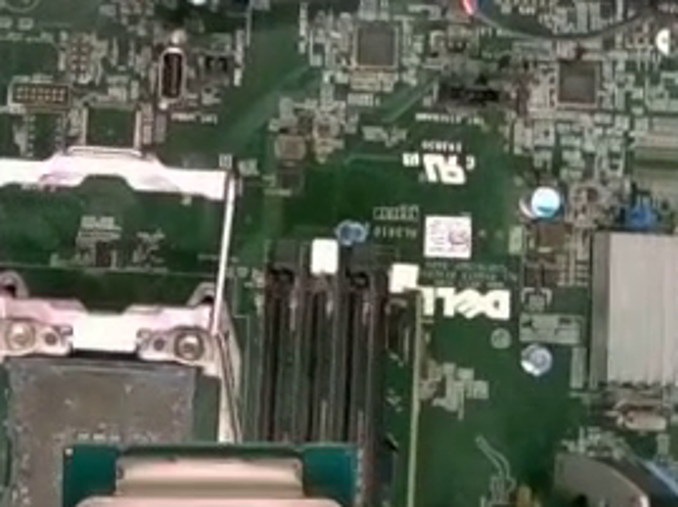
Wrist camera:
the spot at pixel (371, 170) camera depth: 289 millimeters
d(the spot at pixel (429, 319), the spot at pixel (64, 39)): 129 millimeters
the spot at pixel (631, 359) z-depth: 290 millimeters
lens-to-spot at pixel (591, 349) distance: 300 millimeters
